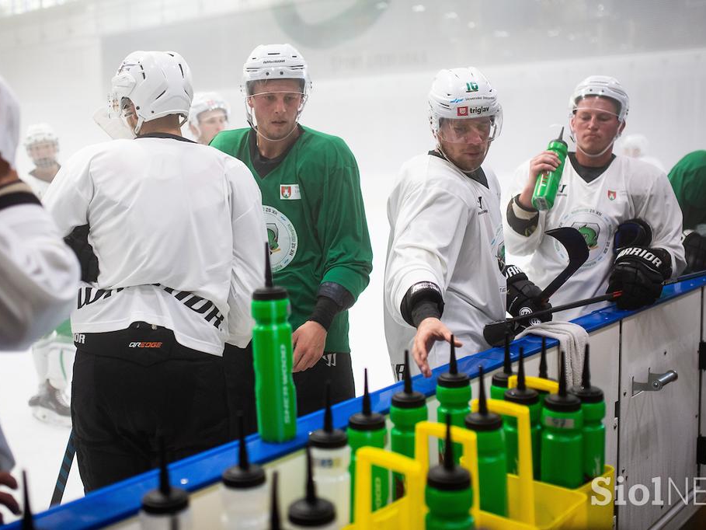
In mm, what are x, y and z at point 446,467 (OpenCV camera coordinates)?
(105, 227, 791)

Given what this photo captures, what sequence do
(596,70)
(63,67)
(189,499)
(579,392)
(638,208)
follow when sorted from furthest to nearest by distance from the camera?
(63,67) > (596,70) > (638,208) > (579,392) > (189,499)

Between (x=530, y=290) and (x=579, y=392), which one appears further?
(x=530, y=290)

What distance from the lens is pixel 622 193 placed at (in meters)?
2.47

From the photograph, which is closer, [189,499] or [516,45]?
[189,499]

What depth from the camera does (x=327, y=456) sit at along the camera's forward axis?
0.85 meters

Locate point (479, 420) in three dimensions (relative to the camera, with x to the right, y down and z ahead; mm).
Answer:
(163, 199, 906)

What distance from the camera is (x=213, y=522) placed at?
34.9 inches

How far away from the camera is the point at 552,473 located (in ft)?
3.42

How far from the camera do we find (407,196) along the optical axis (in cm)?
181

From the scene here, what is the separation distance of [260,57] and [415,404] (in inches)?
54.6

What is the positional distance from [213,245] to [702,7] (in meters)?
4.87

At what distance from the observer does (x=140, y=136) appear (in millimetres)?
1601

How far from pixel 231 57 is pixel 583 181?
15.7 ft

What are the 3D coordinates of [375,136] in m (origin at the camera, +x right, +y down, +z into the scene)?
(0.20, -1.14, 6.26)

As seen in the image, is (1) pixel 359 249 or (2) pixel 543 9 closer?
(1) pixel 359 249

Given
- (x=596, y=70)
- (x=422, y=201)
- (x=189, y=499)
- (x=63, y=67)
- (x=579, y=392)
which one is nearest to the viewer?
(x=189, y=499)

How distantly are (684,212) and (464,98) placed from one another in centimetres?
205

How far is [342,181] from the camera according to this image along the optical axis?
2.10 meters

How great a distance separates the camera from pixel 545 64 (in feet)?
18.4

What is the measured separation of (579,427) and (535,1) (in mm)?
5249

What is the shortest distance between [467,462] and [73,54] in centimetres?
690

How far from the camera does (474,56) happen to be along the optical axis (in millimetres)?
5739
